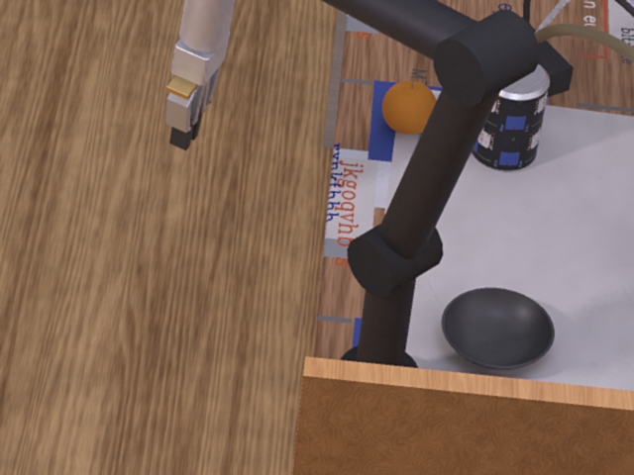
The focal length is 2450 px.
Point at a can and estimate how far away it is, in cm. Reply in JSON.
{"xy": [514, 125], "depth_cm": 263.4}
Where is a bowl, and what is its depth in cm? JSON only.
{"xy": [497, 329], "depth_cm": 249.7}
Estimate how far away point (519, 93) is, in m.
2.611
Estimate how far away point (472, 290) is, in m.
2.504
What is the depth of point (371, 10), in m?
2.128
